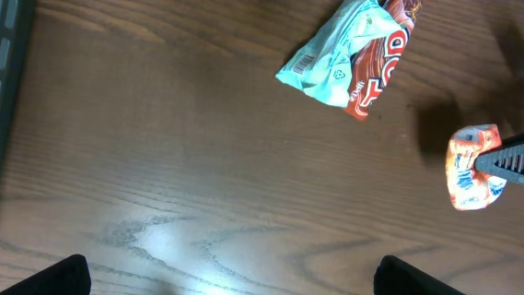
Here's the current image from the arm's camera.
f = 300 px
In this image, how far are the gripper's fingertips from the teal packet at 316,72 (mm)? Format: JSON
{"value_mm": 250}

